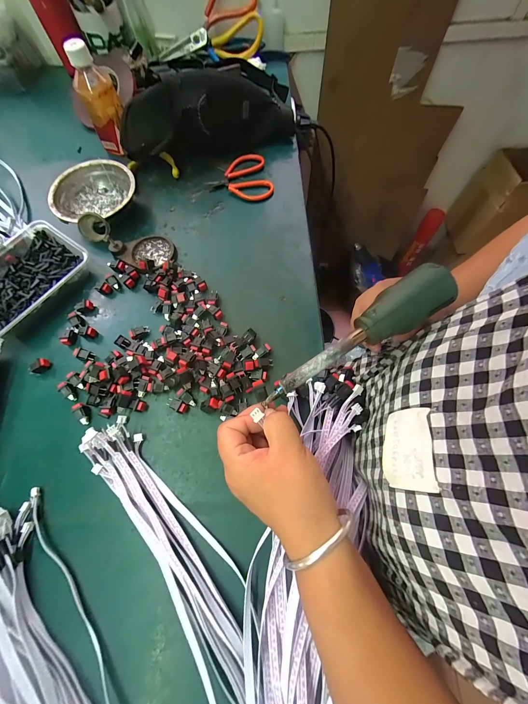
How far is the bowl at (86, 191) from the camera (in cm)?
42.7
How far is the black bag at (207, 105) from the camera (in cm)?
43.9
